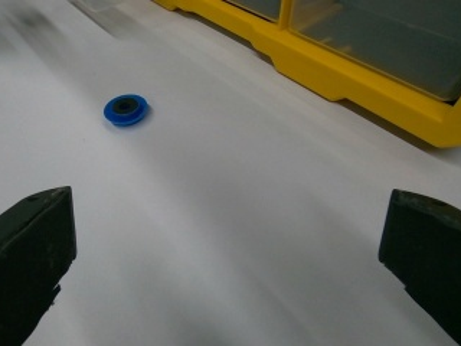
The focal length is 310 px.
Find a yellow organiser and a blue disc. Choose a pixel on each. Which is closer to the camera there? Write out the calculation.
Yellow organiser: pixel (402, 56), depth: about 17.6 cm
Blue disc: pixel (127, 107), depth: about 21.2 cm
Compare the depths: 17.6 < 21.2
Closer to the camera: yellow organiser
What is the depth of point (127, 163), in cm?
18.8
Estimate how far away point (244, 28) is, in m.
0.247
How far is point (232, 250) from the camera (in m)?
0.149
